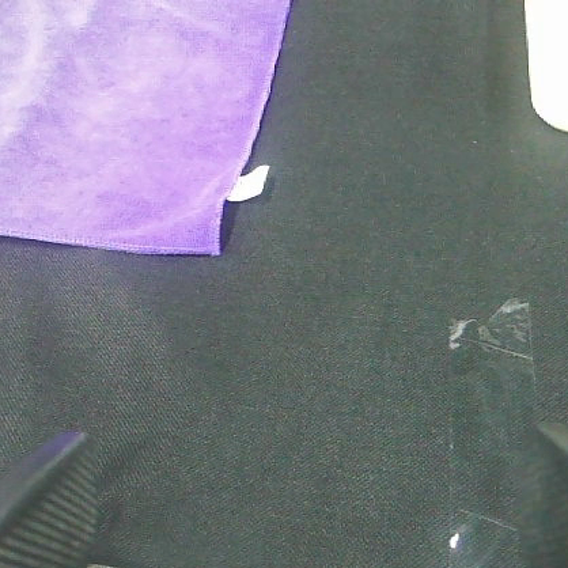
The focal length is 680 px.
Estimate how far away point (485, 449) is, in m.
0.339
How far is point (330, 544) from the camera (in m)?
0.320
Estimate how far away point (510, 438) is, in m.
0.342
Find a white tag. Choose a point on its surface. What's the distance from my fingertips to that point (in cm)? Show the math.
Where the fingertips would meet: at (305, 479), depth ≈ 12.0 cm
White tag: at (252, 184), depth ≈ 45.0 cm
Forward = object depth − fingertip depth = 45.0 − 12.0 = 33.0 cm
Right of the fingertips ≈ -3.5 cm
Down from the fingertips ≈ -11.0 cm
Distance = √(forward² + right² + down²) = √(33.0² + (-3.5)² + (-11.0)²) = 35.0 cm
